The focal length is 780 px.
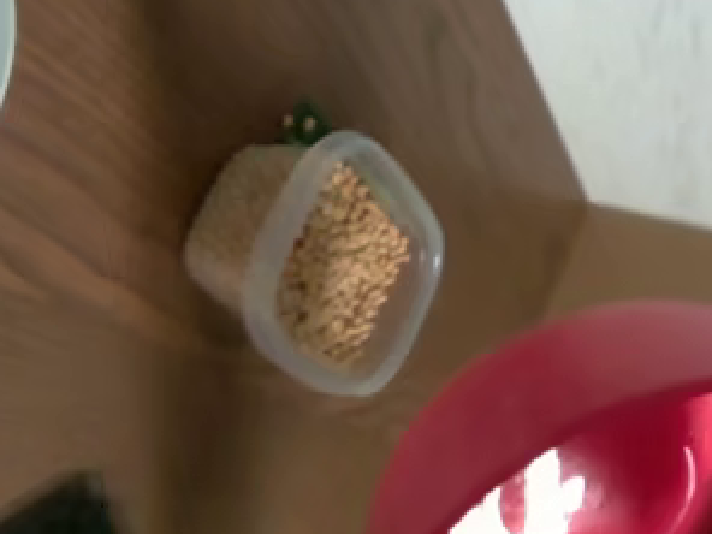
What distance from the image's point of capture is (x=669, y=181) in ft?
2.599

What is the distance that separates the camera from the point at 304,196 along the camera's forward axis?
1.174ft

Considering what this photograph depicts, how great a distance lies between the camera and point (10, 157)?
317mm

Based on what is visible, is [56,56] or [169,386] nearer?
[56,56]

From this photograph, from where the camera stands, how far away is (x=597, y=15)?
583 mm

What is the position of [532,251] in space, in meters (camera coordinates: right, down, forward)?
(0.193, -0.017, 0.837)

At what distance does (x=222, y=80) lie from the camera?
396 millimetres

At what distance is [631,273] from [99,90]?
711 mm

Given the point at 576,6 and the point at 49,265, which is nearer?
the point at 49,265

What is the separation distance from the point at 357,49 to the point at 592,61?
0.860ft

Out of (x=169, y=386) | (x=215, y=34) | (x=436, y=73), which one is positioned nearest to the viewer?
(x=215, y=34)

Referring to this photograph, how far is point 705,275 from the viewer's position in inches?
33.68

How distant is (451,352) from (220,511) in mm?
294

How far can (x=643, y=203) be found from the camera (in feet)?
2.879

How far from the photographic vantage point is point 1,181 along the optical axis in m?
0.316

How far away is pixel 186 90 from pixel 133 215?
0.212ft

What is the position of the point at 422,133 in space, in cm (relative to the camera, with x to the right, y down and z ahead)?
(5.0, -9.8, 57.3)

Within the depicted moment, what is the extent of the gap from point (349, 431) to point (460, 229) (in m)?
0.197

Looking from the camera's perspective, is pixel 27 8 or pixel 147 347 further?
pixel 147 347

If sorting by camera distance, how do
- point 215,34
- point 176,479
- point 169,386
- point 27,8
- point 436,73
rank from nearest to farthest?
point 27,8, point 215,34, point 169,386, point 176,479, point 436,73

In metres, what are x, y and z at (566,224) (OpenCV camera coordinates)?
(0.249, -0.050, 0.906)

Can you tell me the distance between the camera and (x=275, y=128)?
1.437 feet

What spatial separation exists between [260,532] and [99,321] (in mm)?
236
